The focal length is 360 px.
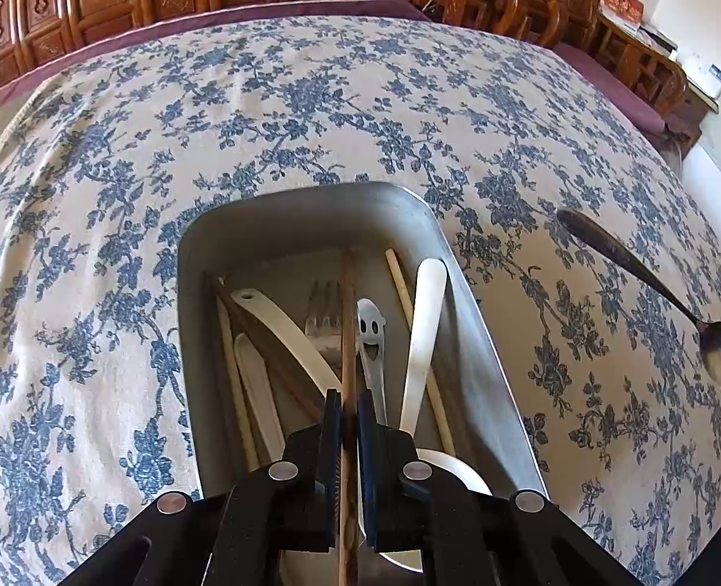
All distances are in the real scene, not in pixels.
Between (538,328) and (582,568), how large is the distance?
0.602ft

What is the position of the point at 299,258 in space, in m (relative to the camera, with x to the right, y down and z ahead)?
(-0.036, -0.020, 0.208)

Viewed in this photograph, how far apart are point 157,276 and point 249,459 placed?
0.125 m

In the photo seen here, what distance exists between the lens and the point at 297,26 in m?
0.431

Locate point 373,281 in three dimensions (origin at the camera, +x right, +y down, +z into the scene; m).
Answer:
(0.008, -0.007, 0.208)

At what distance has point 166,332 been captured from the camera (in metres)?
0.180

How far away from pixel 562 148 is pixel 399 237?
0.272m

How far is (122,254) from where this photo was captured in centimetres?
20.2

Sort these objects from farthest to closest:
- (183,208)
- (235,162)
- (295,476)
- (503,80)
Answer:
1. (503,80)
2. (235,162)
3. (183,208)
4. (295,476)

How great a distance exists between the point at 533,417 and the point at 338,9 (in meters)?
1.084

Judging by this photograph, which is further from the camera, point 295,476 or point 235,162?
point 235,162

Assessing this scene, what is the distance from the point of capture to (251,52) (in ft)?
1.198

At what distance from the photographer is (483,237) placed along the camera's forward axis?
0.241 meters

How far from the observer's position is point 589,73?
806 mm

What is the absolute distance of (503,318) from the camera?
21.0cm

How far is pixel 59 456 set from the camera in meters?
0.132

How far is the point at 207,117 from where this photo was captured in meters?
0.282

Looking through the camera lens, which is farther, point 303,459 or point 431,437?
point 431,437

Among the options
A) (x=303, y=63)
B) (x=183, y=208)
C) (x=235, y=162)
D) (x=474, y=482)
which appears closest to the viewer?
(x=474, y=482)

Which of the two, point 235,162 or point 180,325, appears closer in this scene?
point 180,325

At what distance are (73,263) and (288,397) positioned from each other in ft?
0.603

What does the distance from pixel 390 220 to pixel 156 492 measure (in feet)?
0.623

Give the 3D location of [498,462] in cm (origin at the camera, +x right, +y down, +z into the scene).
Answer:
(6.2, 7.5, 14.0)
